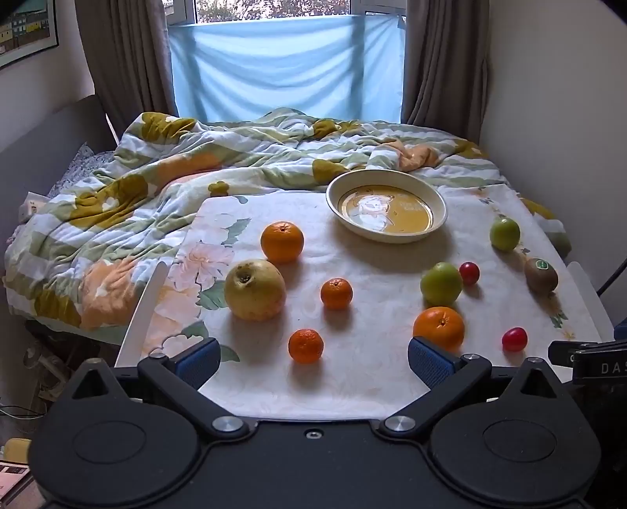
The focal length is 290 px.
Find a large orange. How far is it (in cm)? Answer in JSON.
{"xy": [441, 325], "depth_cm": 27.3}
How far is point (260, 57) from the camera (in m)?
1.238
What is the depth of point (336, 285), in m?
0.330
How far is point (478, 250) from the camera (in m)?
0.408
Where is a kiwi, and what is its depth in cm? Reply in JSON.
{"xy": [540, 276], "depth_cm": 32.7}
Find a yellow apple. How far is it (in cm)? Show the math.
Location: (253, 285)
Endpoints: (224, 290), (285, 290)
Size in the image = 285 − 224 = 61 px
True size ≈ 6.7 cm
Distance from the camera = focal length × true size ÷ size in the image = 290 × 6.7 ÷ 61 = 31.9 cm
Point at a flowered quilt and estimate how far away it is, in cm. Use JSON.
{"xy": [81, 264], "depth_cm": 66.5}
